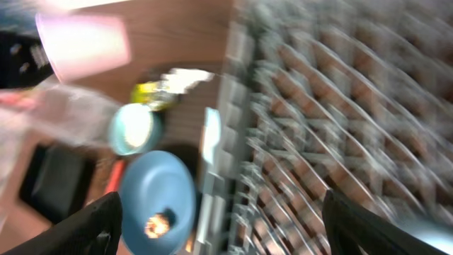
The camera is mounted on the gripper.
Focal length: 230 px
Q1. What's the distance to the large blue plate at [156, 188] from the camera position?
A1. approx. 49.2 cm

Q2. Does the large blue plate lie on the left-hand or right-hand side of the gripper?
A2. left

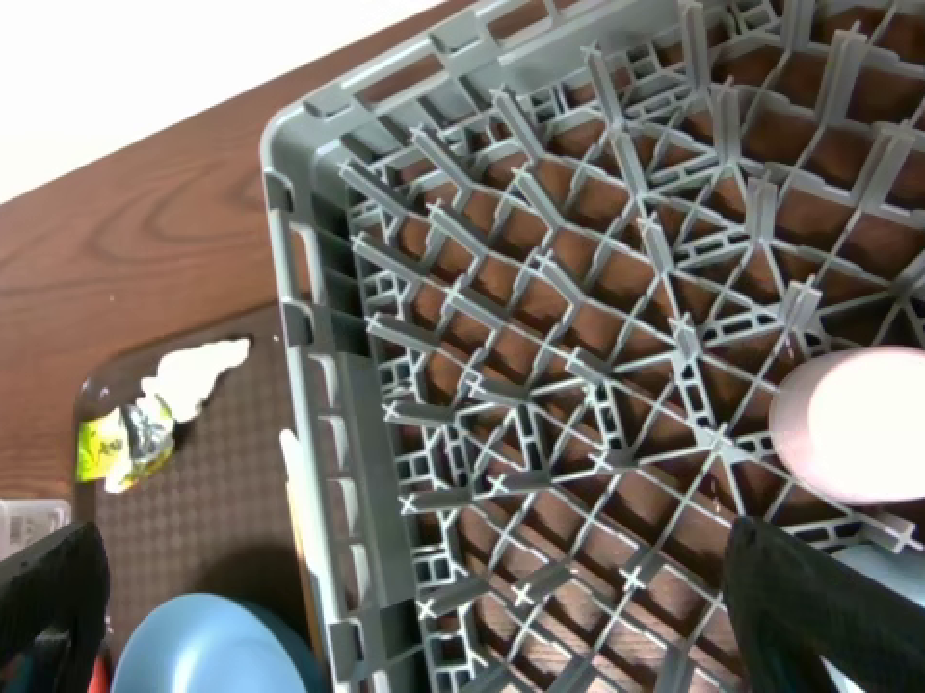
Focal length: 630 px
Q3. What's the distance to the grey rack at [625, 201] from the camera position?
A3. approx. 39.4 cm

Q4. Does the grey rack lie on the left-hand or right-hand side of the gripper?
A4. right

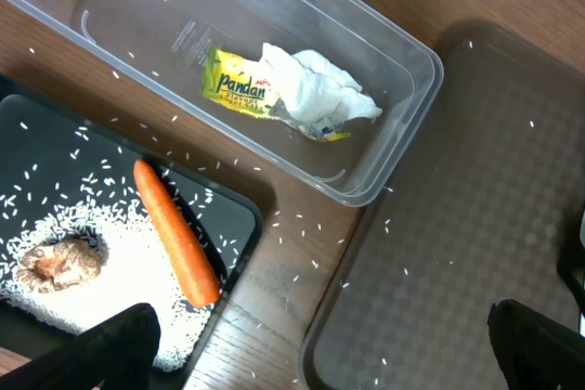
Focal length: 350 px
Q5. What's the distance to the tray at [13, 145] from the camera position?
A5. approx. 30.9 cm

Q6. Does the tray at [13, 145] lie on the left-hand or right-hand side of the gripper?
A6. left

